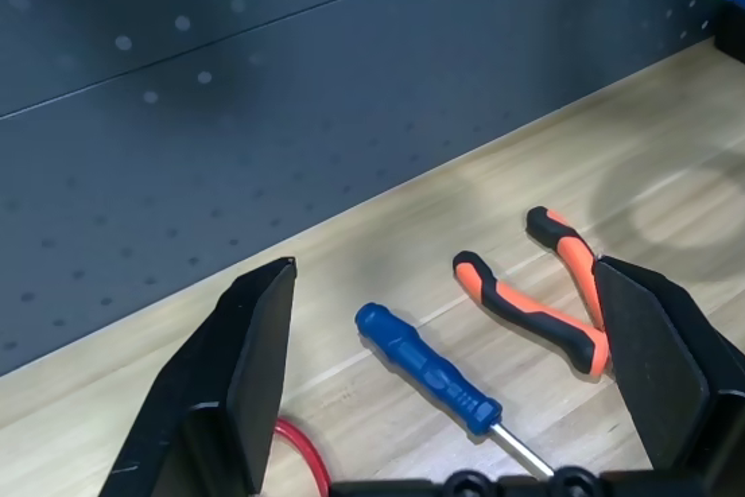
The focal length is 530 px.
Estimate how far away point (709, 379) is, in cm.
8.3
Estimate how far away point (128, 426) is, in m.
0.26
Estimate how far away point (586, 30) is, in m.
0.36
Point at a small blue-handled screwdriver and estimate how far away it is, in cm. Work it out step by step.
Pixel: (396, 337)
Edges: (444, 405), (467, 380)
Size in the image = sqrt((467 - 444)^2 + (405 - 380)^2) = 34 px
Real size ≈ 1.6 cm
Depth = focal length * real size / size in the image = 530 * 1.6 / 34 = 24.9 cm
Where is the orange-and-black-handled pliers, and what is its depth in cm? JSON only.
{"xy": [575, 337], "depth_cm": 25.7}
